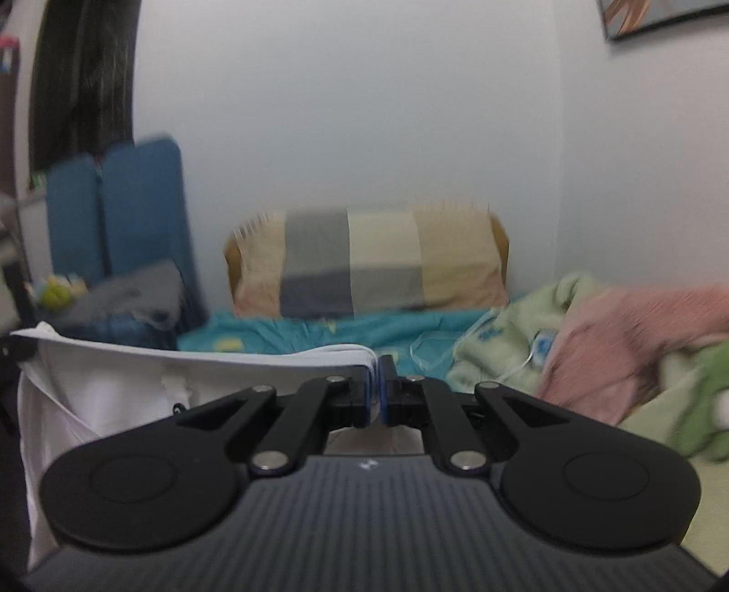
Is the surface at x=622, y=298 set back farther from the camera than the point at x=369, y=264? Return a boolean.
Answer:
False
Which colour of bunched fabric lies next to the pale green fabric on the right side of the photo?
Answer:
Pink
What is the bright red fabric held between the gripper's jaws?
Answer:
The fabric between the jaws is white, not bright red.
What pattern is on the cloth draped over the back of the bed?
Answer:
Broad blocks of colour
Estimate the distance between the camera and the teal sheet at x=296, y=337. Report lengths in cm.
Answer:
70.4
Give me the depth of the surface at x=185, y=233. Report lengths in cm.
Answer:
110.3
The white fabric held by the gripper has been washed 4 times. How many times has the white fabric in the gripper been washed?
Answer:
It has been washed 4 times.
